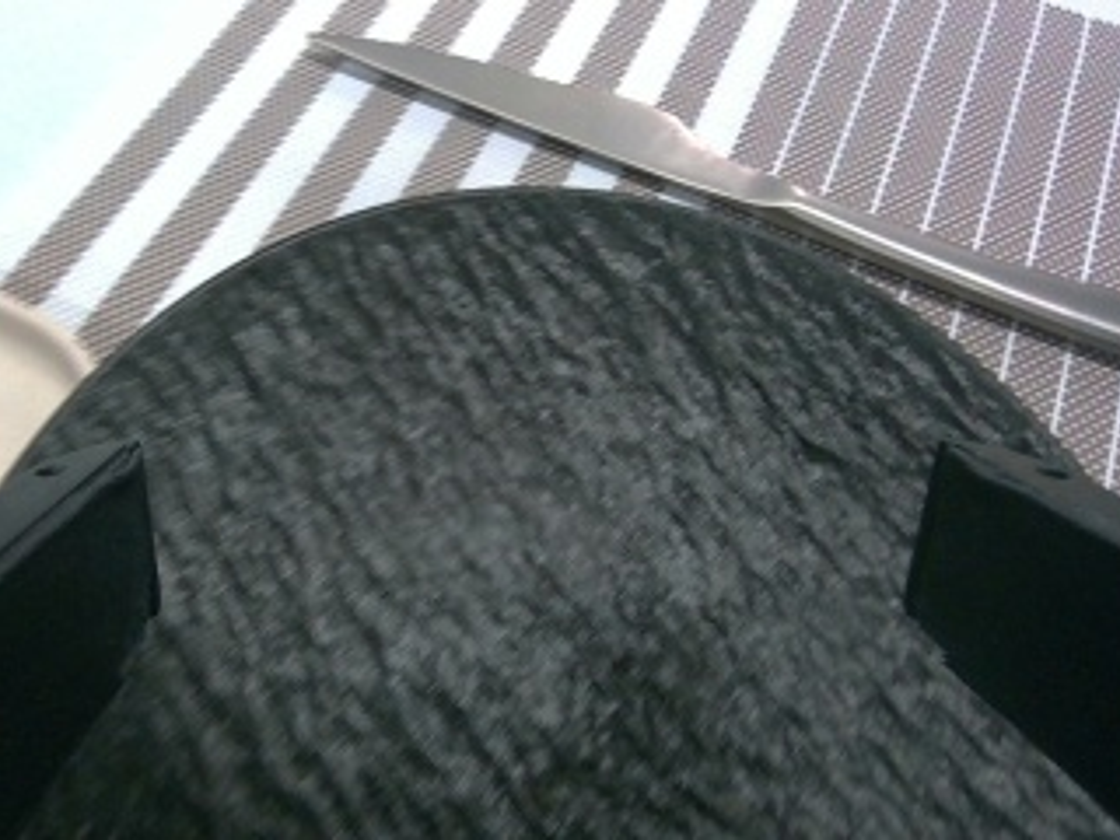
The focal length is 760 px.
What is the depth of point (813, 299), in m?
0.151
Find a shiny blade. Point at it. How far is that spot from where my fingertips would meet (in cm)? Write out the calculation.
Where the fingertips would meet: at (517, 463), depth ≈ 11.2 cm
Shiny blade: at (603, 124), depth ≈ 19.0 cm
Ahead = object depth − fingertip depth = 19.0 − 11.2 = 7.8 cm
Right of the fingertips ≈ 2.8 cm
Down from the fingertips ≈ -8.0 cm
Total distance = √(ahead² + right² + down²) = √(7.8² + 2.8² + (-8.0)²) = 11.5 cm
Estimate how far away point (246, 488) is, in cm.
13.8
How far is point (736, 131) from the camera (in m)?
0.194
